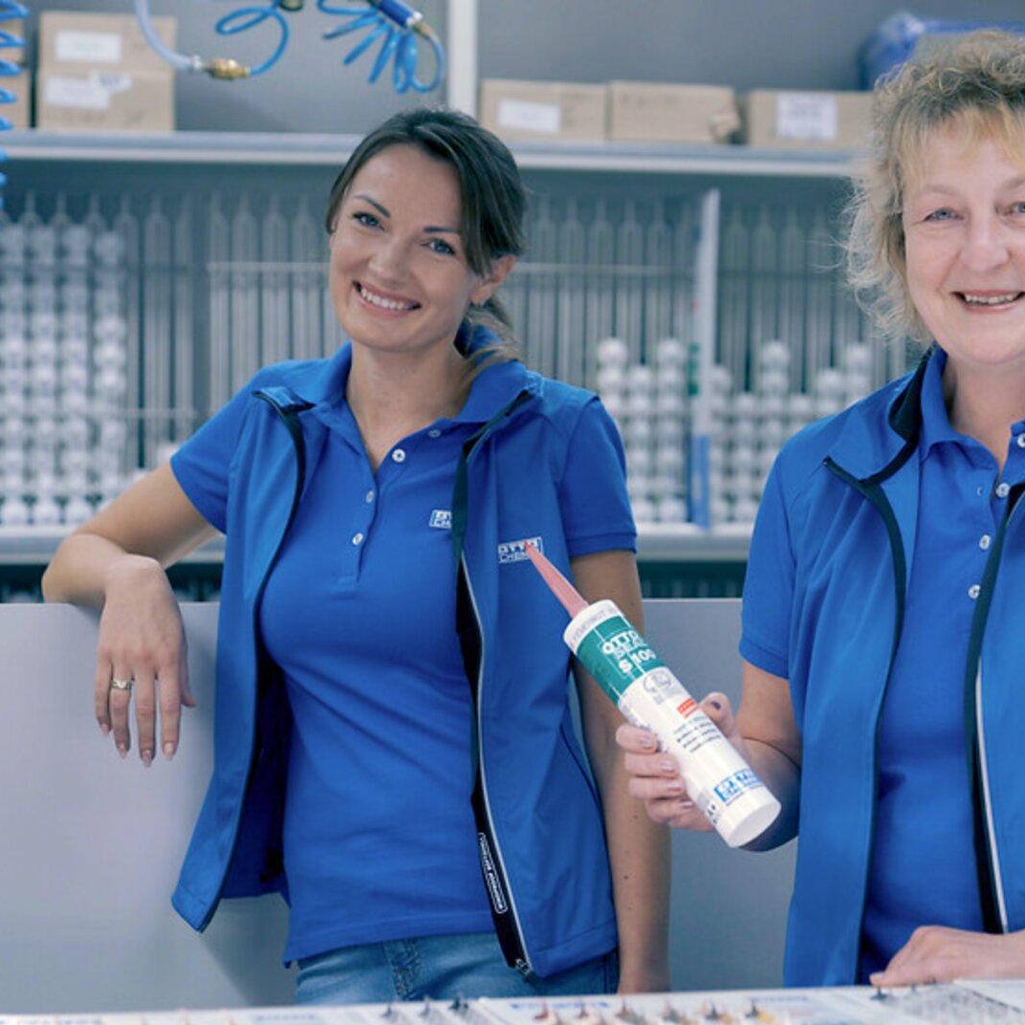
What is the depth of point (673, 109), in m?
3.188
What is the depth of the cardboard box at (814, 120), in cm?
323.4
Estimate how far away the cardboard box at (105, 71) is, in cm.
302.5
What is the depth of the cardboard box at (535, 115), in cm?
316.2
